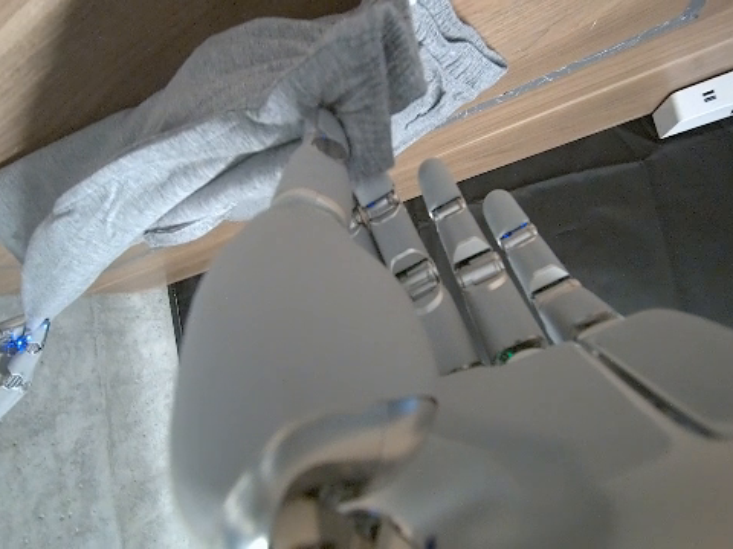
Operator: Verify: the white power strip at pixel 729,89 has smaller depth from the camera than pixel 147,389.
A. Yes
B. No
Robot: A
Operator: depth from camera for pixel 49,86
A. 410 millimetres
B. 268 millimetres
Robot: B
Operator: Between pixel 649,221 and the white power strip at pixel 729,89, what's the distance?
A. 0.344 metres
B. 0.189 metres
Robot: B
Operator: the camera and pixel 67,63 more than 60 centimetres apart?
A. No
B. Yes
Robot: A
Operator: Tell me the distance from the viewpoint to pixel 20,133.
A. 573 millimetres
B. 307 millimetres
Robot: B
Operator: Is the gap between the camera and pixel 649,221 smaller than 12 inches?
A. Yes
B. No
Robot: B
